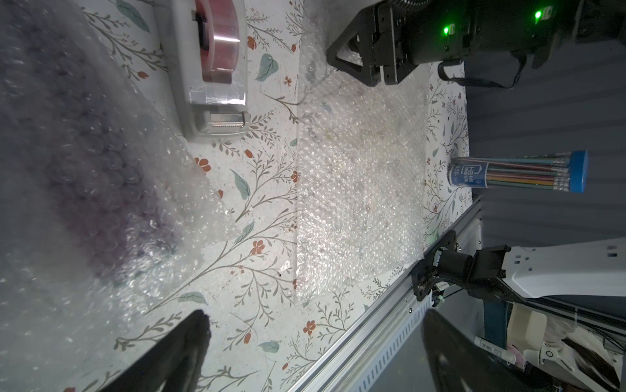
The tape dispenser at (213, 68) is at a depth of 162 mm.
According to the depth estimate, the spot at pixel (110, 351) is 169 mm from the camera.
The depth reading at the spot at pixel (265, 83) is 234 mm.
